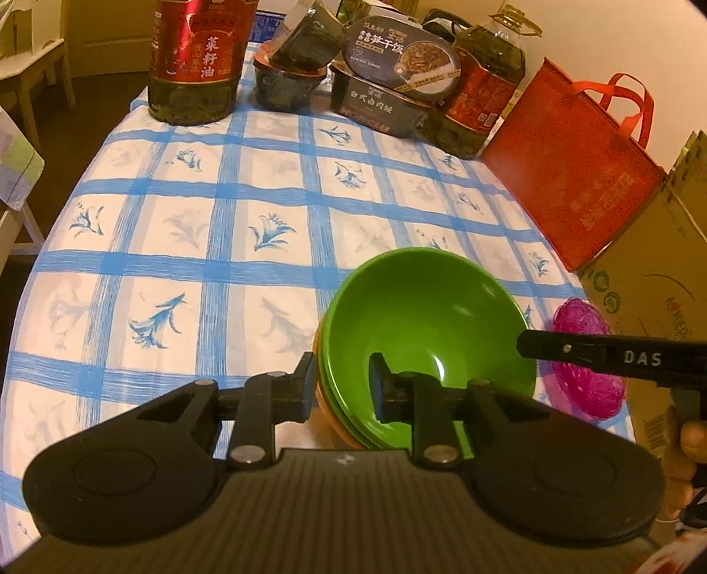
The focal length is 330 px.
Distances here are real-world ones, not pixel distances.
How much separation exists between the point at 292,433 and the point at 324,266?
0.586 feet

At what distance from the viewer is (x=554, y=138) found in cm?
49.5

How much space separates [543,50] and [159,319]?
6.039ft

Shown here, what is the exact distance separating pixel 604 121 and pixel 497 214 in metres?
0.283

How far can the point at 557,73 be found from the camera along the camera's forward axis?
44.0 cm

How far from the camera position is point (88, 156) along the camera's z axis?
0.919 meters

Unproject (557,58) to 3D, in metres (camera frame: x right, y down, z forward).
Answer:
(1.012, -1.049, 1.050)

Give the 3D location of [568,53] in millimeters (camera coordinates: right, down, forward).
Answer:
(1039, -1049, 986)

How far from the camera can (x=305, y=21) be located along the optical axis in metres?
0.375

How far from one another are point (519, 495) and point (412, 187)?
19.54 inches

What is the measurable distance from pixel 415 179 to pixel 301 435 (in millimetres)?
424

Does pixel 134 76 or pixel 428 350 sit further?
pixel 134 76

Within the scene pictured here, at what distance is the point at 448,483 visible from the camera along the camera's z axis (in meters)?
0.051

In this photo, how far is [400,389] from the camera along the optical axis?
0.105 m

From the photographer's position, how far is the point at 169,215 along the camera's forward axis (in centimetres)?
32.8

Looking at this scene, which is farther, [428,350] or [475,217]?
[475,217]

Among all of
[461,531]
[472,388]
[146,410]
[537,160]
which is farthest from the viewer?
[537,160]

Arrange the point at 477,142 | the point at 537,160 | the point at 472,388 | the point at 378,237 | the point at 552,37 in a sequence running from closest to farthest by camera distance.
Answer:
the point at 472,388
the point at 378,237
the point at 537,160
the point at 477,142
the point at 552,37

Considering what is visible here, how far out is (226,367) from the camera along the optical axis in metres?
0.262

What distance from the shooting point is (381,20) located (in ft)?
1.454

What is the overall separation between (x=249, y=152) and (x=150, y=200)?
0.161m

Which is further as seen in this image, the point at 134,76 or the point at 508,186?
the point at 134,76

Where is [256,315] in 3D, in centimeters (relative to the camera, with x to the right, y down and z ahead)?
(-8.2, 3.3, 29.9)
